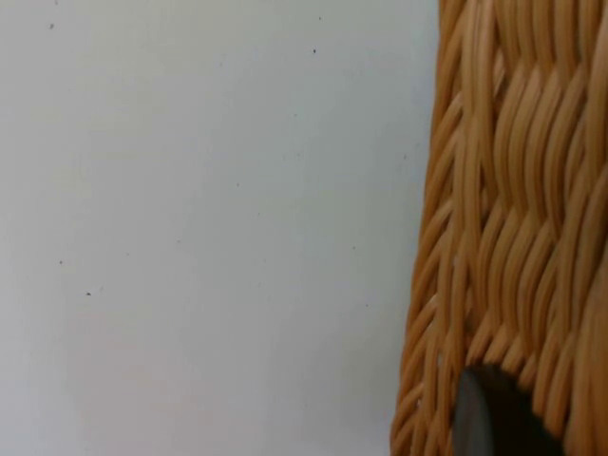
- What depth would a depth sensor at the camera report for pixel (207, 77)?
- approximately 213 millimetres
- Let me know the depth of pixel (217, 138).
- approximately 219 millimetres
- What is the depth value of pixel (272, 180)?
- approximately 233 millimetres
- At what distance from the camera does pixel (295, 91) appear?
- approximately 230 millimetres
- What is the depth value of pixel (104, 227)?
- approximately 206 millimetres
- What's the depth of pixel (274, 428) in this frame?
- approximately 255 millimetres
